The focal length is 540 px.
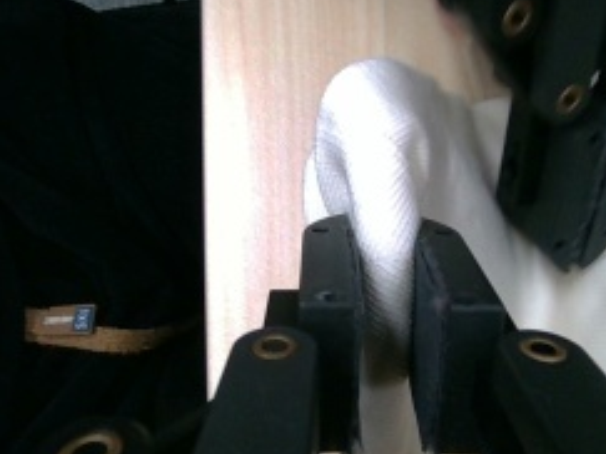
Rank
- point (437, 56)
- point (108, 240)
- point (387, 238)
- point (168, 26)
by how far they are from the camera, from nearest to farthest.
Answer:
point (387, 238), point (437, 56), point (108, 240), point (168, 26)

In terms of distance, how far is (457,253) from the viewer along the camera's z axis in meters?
0.09

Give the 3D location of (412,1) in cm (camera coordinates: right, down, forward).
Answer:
(3.5, -7.2, 17.0)

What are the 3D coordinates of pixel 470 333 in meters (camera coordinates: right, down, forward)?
(0.022, 0.014, 0.071)

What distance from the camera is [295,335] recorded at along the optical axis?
71mm

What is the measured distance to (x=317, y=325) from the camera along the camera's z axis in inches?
2.91

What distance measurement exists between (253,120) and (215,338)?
66 mm

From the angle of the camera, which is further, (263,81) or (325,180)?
(263,81)

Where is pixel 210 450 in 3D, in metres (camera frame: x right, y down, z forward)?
(-0.009, 0.022, 0.053)

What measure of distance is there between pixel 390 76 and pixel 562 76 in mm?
31

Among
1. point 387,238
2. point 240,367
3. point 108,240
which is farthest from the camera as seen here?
point 108,240

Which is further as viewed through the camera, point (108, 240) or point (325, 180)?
point (108, 240)

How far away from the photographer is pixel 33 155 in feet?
0.87

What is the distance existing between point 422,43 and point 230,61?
0.200 ft

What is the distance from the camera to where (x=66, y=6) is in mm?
300

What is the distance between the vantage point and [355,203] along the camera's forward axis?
0.10 meters

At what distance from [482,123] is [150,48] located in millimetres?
227

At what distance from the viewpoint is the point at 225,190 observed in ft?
0.54

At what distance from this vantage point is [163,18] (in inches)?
12.21

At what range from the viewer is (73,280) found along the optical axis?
0.25 m

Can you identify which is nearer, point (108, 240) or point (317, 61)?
point (317, 61)

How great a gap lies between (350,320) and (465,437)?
0.077 ft
